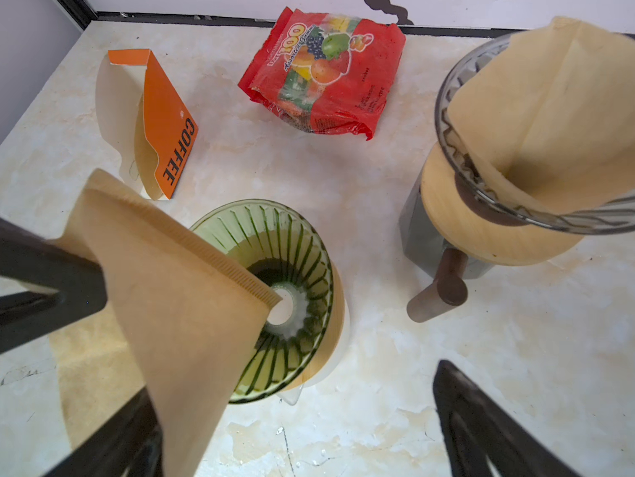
Which way along the image's horizontal axis does the orange filter box at (148, 125) need to go to meet the red snack bag at (321, 70)? Reply with left or right. Format: JSON
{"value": "right"}
Could you check whether the gripper is right or left of the tan coffee filter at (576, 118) in this image? Format: JSON
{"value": "left"}
The orange filter box at (148, 125) is staying where it is; to get the tan coffee filter there, must it go farther from the camera or closer to it? Format: JSON
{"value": "farther"}
Is the tan coffee filter farther from the camera than the red snack bag at (321, 70)? Answer farther if so, closer if not. Format: JSON
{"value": "closer"}
